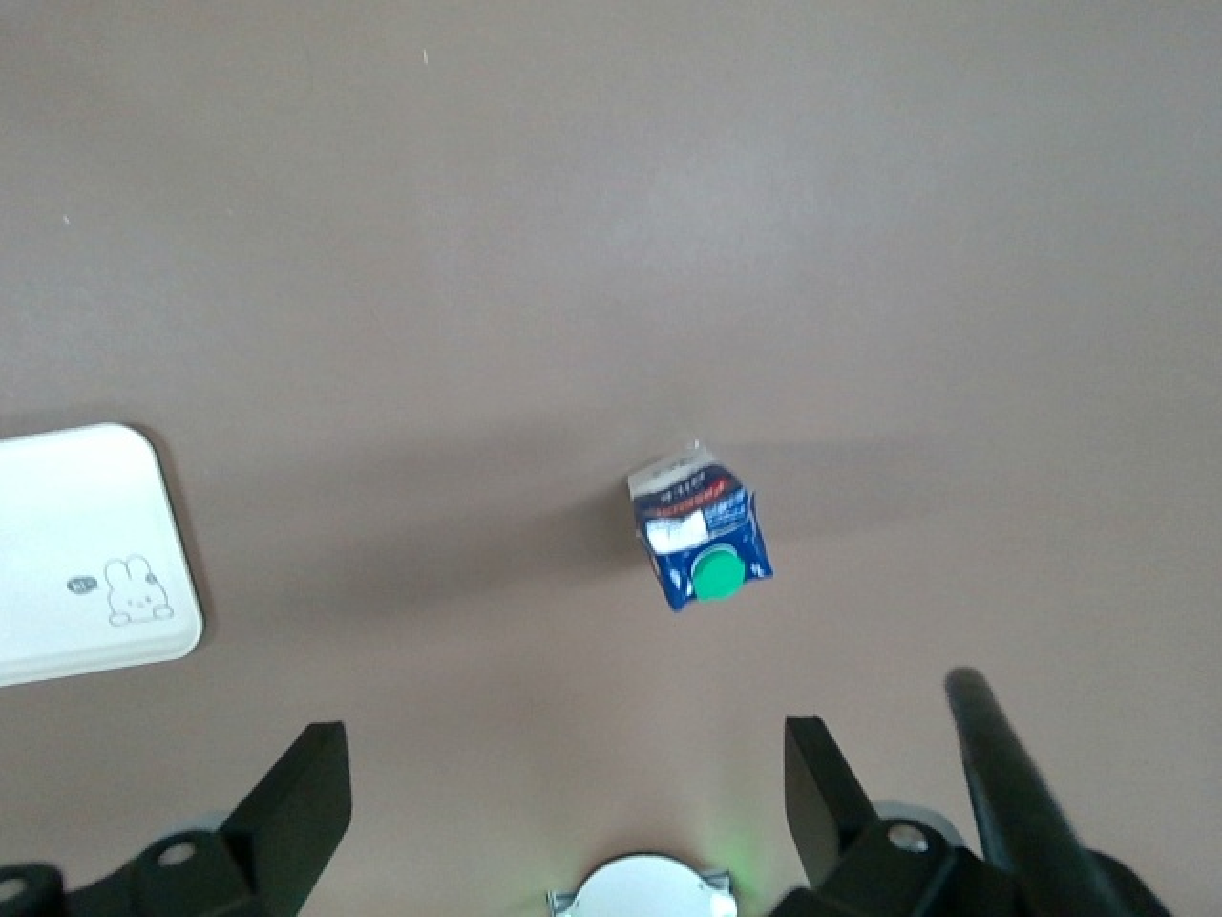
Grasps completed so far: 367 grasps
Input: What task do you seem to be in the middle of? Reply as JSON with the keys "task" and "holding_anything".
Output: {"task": "possibly approaching a small carton to pick it up", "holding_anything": false}
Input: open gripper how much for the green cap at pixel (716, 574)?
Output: Approximately 3.2 centimetres.
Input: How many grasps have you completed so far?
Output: 367 grasps
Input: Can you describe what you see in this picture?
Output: A small blue carton with a round green cap stands on a plain greyish-brown surface, with a white rounded object bearing a bunny drawing at the left, a round white-topped object at the bottom edge, and dark gripper fingers in the foreground.
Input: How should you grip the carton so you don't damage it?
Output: Gently, by its sides, without squeezing hard.
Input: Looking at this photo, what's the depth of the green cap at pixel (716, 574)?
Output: I'd say 45.7 centimetres.
